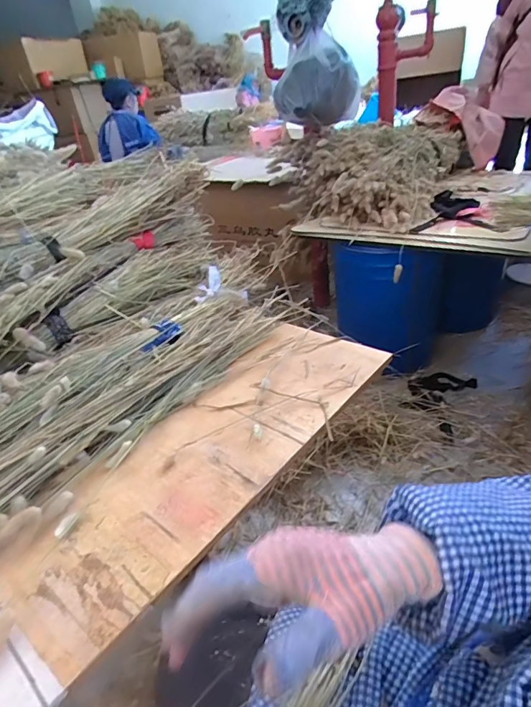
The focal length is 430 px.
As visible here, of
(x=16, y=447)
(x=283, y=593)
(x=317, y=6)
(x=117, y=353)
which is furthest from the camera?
(x=317, y=6)

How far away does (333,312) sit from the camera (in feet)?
6.662

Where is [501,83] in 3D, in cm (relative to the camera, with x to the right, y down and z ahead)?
(118.5, -135.8, 216.3)

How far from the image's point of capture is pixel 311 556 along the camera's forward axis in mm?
255

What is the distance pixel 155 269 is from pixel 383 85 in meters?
1.834

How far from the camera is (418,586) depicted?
266 millimetres

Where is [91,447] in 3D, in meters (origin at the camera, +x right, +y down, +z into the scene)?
(-0.219, 0.119, 0.541)

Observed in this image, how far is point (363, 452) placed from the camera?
120.4 cm

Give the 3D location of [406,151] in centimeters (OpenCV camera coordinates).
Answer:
(52.0, -74.5, 158.8)

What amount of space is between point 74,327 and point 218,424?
314mm

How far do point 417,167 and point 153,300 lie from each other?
1.252 m

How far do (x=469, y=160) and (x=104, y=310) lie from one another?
1.978 metres

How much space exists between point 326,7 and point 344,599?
5.865 feet

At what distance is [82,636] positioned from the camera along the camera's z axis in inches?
14.44

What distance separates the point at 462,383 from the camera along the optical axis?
145.3cm

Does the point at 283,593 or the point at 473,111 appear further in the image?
the point at 473,111

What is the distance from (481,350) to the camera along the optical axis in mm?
1607

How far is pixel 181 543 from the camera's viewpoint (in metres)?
0.430

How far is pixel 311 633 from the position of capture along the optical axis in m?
0.226

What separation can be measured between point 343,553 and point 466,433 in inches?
43.92

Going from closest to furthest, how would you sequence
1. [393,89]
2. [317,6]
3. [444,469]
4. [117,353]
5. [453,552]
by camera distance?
[453,552]
[117,353]
[444,469]
[317,6]
[393,89]

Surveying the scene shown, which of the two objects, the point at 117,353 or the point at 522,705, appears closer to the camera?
the point at 522,705

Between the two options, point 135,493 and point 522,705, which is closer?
point 522,705
